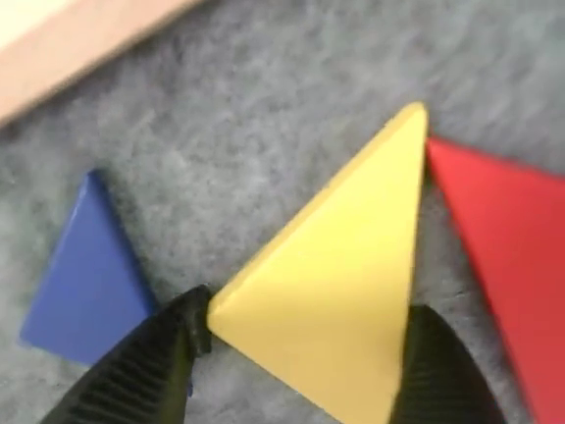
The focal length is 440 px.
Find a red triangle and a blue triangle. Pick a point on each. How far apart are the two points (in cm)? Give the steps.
Red triangle: at (511, 245), depth ≈ 10.5 cm
Blue triangle: at (85, 285), depth ≈ 11.4 cm
Offset in the image plane ≈ 10.4 cm
Depth offset = 11.4 − 10.5 = 0.9 cm
Total distance = √(offset in the image plane² + depth offset²) = √(10.4² + 0.9²) = 10.4 cm
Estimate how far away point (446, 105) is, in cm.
10.0
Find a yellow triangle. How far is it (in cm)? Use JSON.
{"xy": [339, 305], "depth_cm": 11.3}
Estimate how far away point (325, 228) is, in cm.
10.4
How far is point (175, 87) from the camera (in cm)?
10.0
